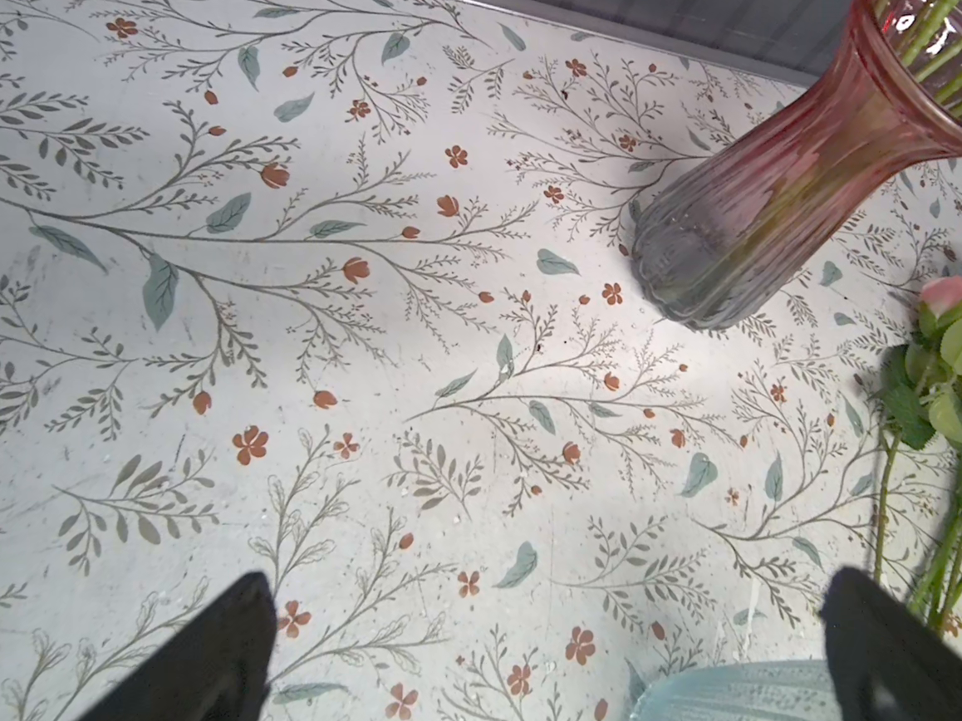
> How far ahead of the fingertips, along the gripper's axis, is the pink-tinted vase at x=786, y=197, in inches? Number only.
8.9
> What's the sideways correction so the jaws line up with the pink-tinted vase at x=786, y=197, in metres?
right by 0.132
